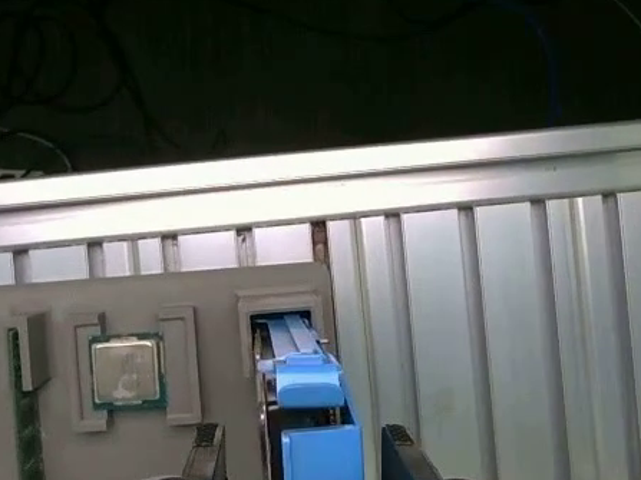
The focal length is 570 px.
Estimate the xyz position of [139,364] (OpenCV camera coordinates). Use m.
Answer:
(-0.090, 0.062, 0.276)

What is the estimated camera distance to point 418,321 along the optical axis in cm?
31.1

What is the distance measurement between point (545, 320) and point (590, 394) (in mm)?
48

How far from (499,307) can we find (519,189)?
6.5cm

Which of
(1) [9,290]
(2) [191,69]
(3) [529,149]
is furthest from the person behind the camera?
(2) [191,69]

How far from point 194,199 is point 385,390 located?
14.5cm

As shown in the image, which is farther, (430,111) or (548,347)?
(430,111)

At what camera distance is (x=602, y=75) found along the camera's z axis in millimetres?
1201

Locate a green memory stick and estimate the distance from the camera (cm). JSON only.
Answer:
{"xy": [29, 452], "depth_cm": 26.8}

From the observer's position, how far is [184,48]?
110.5cm

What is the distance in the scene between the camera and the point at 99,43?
1089 mm

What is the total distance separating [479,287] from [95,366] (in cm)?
20.5

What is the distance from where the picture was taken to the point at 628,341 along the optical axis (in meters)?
0.32

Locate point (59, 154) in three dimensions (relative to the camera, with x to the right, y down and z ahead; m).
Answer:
(-0.520, -0.171, 1.084)

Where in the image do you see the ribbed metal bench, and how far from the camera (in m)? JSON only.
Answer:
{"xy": [531, 350], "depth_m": 0.318}

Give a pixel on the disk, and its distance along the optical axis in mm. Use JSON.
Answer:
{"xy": [317, 473], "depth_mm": 145}

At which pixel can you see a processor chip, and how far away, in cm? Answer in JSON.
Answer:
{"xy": [128, 370], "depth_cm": 27.5}

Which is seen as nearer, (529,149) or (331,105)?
(529,149)

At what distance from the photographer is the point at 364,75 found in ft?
3.76

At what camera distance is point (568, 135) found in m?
0.32

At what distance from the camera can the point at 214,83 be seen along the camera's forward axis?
3.648 feet
